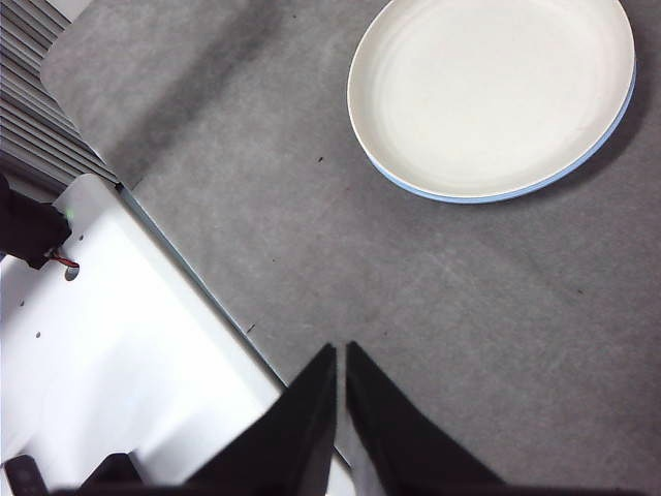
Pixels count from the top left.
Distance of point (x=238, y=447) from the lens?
7.5 cm.
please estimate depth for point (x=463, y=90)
37.2 cm.
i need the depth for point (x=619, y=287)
28.9 cm.
